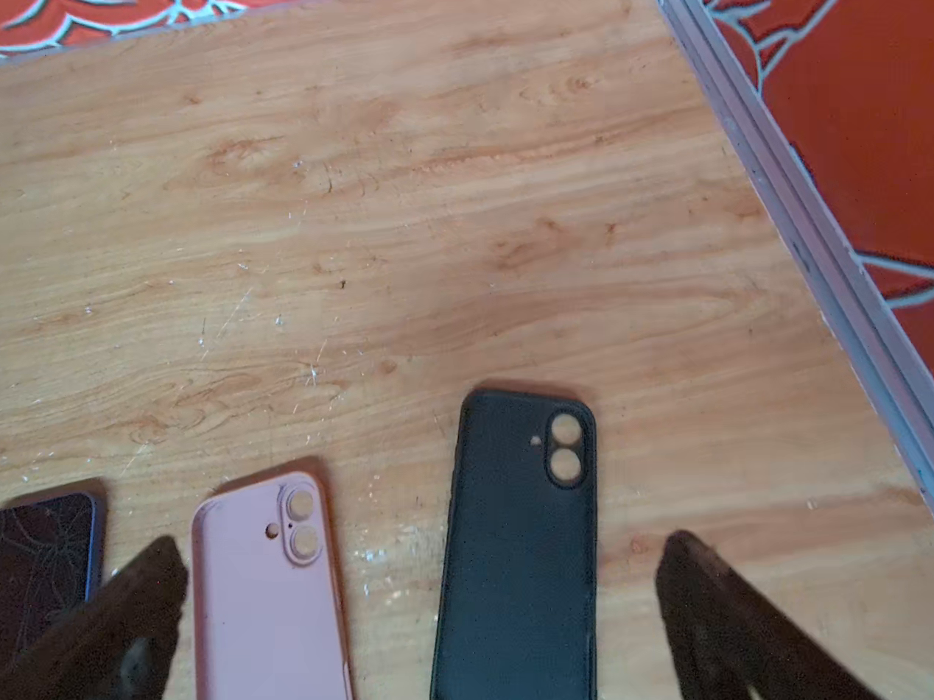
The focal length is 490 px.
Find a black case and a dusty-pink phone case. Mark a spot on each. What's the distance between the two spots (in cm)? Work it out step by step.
Black case: pixel (515, 637), depth ≈ 24.1 cm
Dusty-pink phone case: pixel (270, 637), depth ≈ 25.0 cm
Gap in the image plane ≈ 12.3 cm
Depth gap = 25.0 − 24.1 = 0.9 cm
Distance = √(gap in the image plane² + depth gap²) = √(12.3² + 0.9²) = 12.3 cm
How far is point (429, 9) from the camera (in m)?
0.445
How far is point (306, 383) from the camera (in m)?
0.307
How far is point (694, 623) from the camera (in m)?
0.088
